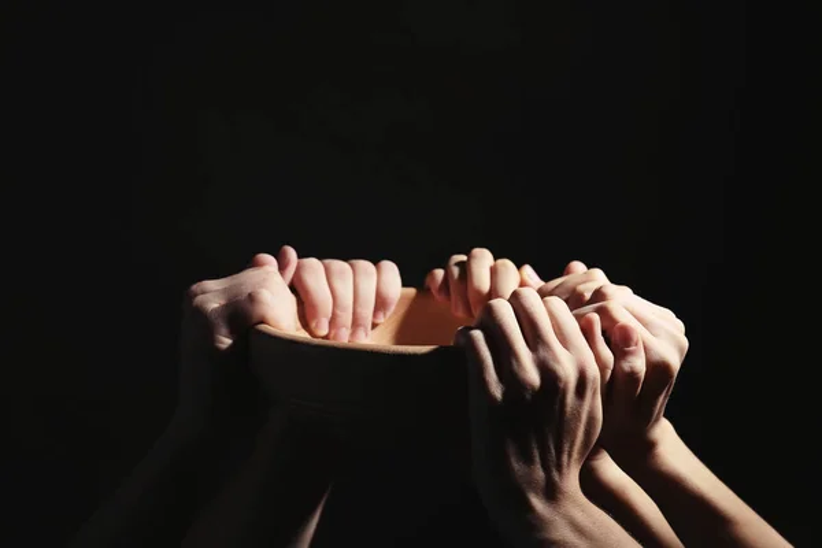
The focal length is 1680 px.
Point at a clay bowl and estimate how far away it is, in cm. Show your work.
Pixel: (373, 373)
Edges: (255, 373), (463, 373)
Size in the image = 463 - 255 = 208 px
Physical size: about 19.0 cm
Depth = focal length * physical size / size in the image = 1680 * 19.0 / 208 = 153.5 cm
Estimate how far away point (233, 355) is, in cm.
167.4
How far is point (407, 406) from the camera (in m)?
1.522
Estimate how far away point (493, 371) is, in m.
1.494
